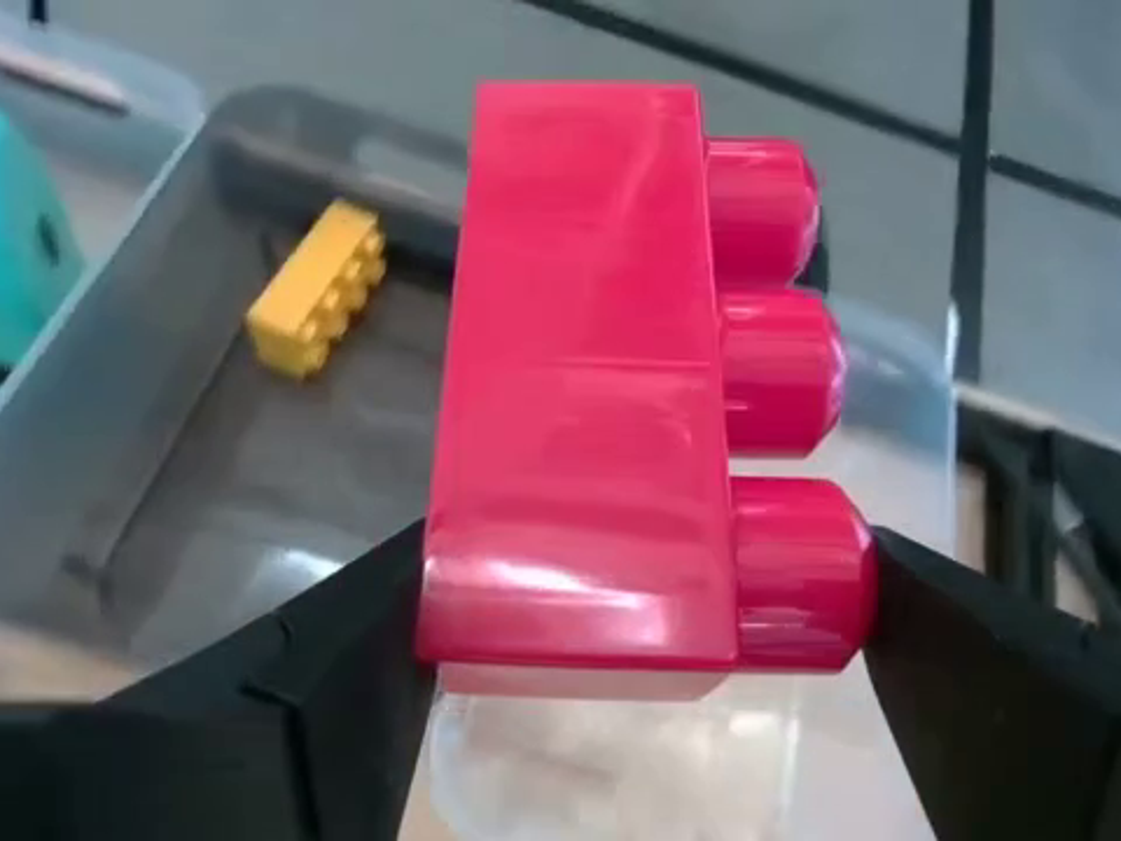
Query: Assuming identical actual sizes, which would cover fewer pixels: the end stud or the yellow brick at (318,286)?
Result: The yellow brick.
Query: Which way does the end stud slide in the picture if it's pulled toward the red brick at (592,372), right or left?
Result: Left.
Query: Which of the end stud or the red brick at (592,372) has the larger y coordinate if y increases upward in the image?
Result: The red brick.
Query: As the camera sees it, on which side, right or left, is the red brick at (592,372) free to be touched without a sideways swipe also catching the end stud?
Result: Left.
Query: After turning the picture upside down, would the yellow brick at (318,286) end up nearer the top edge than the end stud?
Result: No.
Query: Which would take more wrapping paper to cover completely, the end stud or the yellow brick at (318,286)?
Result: The yellow brick.
